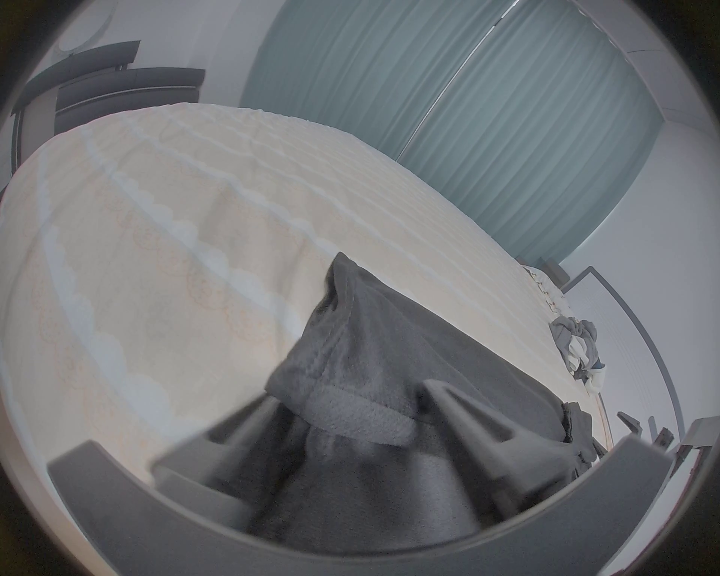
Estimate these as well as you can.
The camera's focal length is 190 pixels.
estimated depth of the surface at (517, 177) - 107.7 cm.
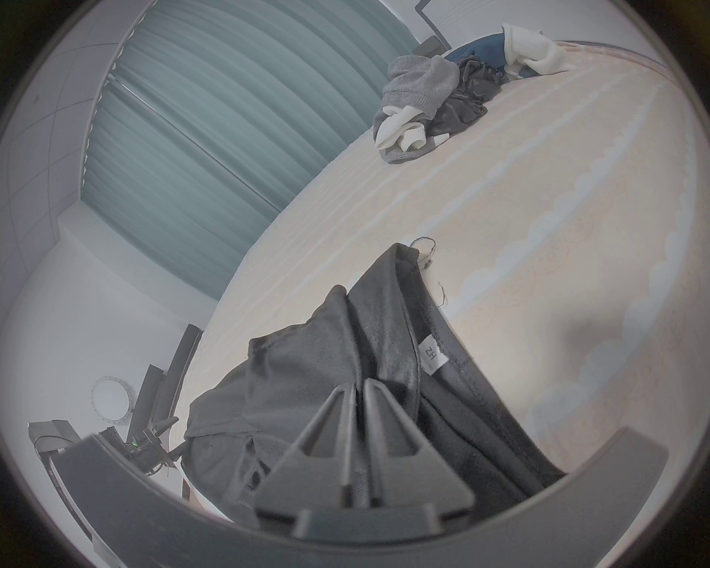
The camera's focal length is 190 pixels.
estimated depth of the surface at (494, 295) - 9.3 cm.
